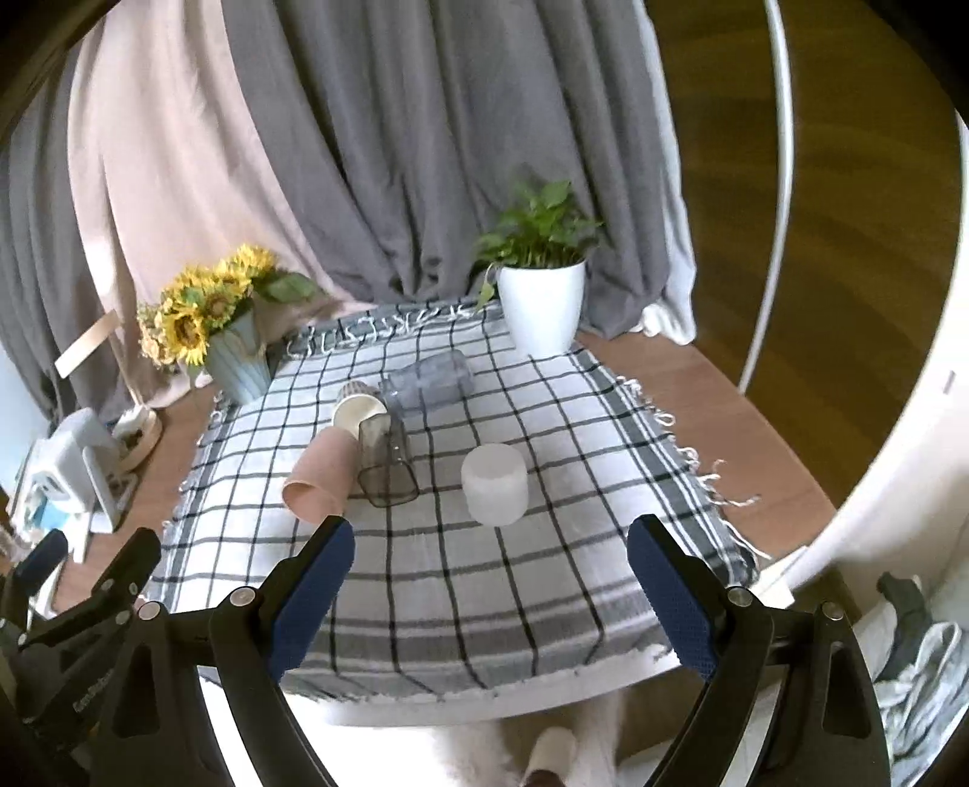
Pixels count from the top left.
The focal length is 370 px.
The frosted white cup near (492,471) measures 0.06 m across.
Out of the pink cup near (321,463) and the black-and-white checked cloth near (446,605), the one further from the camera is the pink cup.
